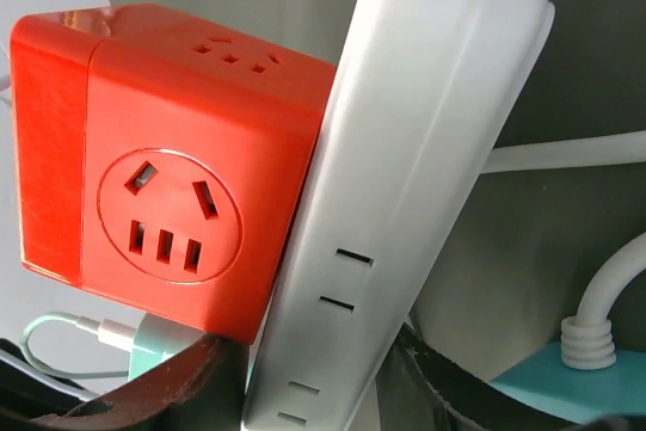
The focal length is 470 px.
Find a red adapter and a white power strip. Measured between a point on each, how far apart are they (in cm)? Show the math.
Red adapter: at (166, 123), depth ≈ 8.7 cm
White power strip: at (445, 39), depth ≈ 7.2 cm
Difference in the image plane ≈ 4.9 cm
Depth difference = 8.7 − 7.2 = 1.5 cm
Distance = √(difference in the image plane² + depth difference²) = √(4.9² + 1.5²) = 5.1 cm
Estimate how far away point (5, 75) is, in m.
0.53
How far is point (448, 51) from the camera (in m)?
0.07
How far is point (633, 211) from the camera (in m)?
0.12
